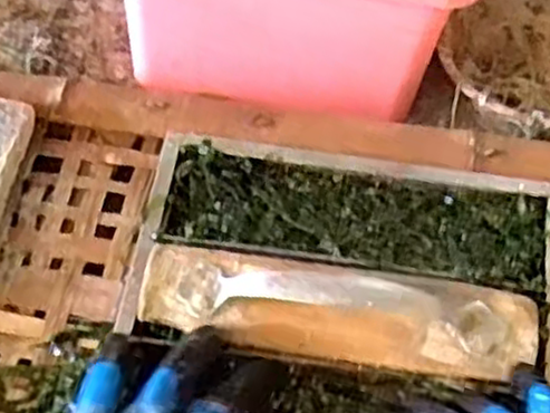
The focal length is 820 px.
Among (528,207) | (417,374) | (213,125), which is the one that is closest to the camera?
(417,374)

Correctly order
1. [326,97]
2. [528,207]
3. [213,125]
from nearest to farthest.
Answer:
[528,207] → [213,125] → [326,97]

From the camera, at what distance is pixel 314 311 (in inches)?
17.62

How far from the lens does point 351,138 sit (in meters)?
0.539

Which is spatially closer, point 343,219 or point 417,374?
point 417,374

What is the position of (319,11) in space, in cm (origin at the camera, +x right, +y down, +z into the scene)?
(3.1, -13.4, 56.8)

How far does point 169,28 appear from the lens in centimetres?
59.9

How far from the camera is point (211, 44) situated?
1.990 feet

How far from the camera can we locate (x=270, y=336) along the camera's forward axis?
1.457ft

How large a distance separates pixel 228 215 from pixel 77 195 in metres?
0.105

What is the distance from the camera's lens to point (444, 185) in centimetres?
50.5

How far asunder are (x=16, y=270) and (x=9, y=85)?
13.3 cm

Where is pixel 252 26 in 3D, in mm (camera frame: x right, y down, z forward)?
(-16, -128, 587)

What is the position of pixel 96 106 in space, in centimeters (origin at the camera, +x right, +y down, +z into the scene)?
(-11.8, -6.6, 55.3)

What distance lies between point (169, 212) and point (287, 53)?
0.594 feet

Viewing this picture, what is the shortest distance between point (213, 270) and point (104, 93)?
0.541 feet

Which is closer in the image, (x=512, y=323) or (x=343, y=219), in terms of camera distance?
(x=512, y=323)

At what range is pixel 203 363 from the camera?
429mm

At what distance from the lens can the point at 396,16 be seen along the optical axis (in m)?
0.566

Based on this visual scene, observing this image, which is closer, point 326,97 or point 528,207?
point 528,207

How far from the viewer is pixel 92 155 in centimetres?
54.4

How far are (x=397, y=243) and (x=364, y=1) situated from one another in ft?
0.576

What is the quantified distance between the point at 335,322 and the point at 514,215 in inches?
5.29
